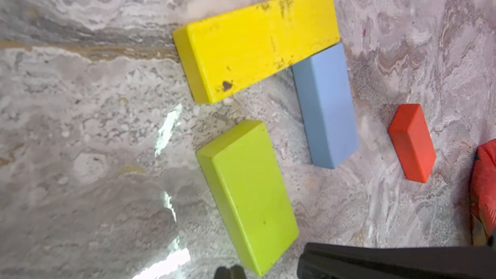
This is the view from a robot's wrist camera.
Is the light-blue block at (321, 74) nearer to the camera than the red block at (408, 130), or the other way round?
light-blue block
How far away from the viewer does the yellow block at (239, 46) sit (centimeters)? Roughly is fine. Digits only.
11
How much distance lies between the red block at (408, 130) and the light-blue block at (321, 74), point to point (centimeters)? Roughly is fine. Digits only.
11
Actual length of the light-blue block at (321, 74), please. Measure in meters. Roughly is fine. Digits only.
0.06
